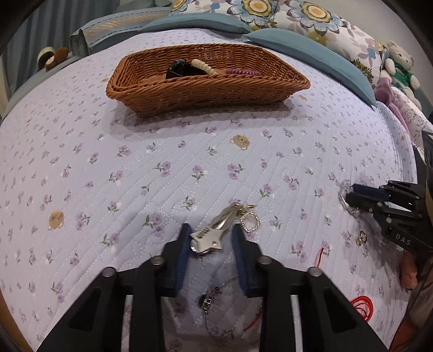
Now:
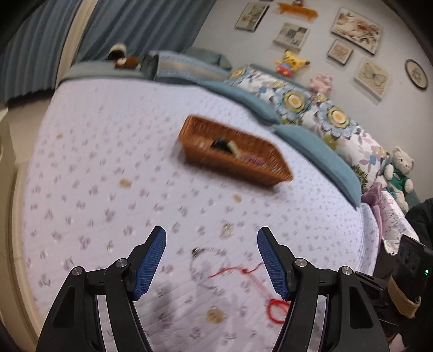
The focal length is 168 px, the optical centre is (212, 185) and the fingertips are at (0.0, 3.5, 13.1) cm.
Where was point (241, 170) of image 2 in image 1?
[228, 93]
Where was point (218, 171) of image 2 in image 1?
[192, 111]
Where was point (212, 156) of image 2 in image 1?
[172, 89]
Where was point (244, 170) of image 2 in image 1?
[233, 92]
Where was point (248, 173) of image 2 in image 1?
[240, 95]
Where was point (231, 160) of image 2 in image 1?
[205, 82]
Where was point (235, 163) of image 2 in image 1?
[214, 85]
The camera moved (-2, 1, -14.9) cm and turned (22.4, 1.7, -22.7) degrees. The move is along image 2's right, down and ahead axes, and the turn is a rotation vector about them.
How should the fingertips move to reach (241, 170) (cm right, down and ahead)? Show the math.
Same point in image 1: (228, 93)
Lens distortion: too large to triangulate
Depth ≈ 37.1 cm
Right of the camera = (x - centre x) · depth / focal length = (241 - 212) · 37.1 / 168 = 6.4 cm
Down from the camera = (y - centre y) · depth / focal length = (170 - 185) · 37.1 / 168 = -3.3 cm
Offset = (right, down, depth) - fingertips = (6.4, -3.3, 37.1) - (0.0, 3.5, 13.1) = (6.4, -6.8, 24.0) cm
Is that point where the fingertips would close? no
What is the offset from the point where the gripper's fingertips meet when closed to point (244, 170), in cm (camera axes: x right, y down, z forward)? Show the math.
Same point in image 1: (233, 92)
Lens distortion: too large to triangulate
Depth ≈ 36.9 cm
Right of the camera = (x - centre x) · depth / focal length = (244 - 212) · 36.9 / 168 = 7.0 cm
Down from the camera = (y - centre y) · depth / focal length = (170 - 185) · 36.9 / 168 = -3.3 cm
Offset = (right, down, depth) - fingertips = (7.0, -3.3, 36.9) - (0.0, 3.5, 13.1) = (7.0, -6.8, 23.8) cm
Is that point where the fingertips would close? no
